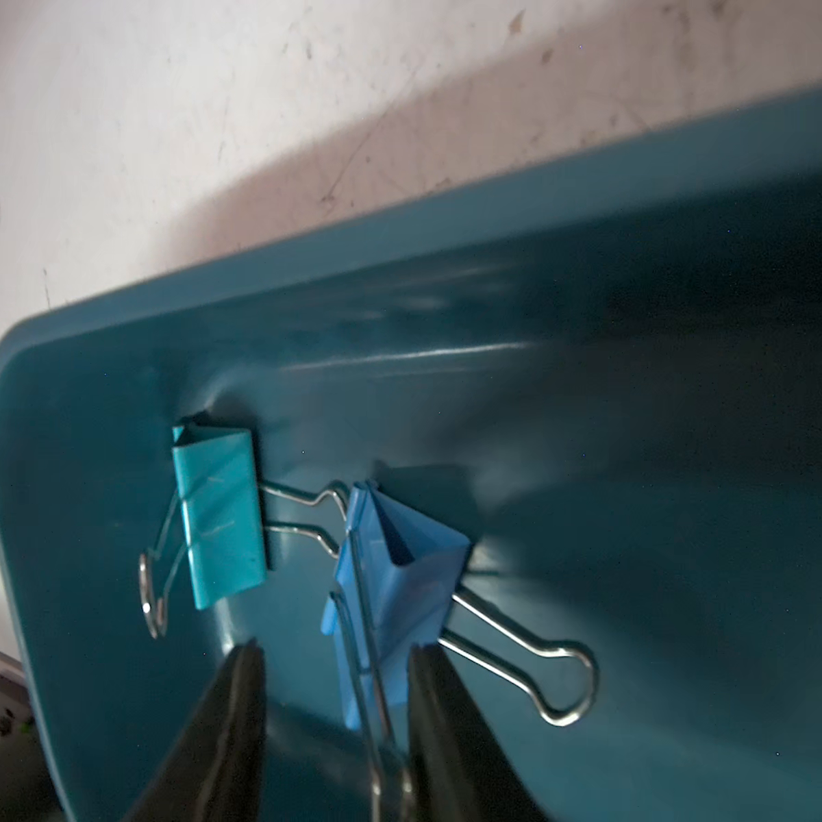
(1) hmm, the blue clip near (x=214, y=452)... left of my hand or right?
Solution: left
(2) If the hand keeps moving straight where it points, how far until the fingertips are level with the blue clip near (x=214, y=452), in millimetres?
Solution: 66
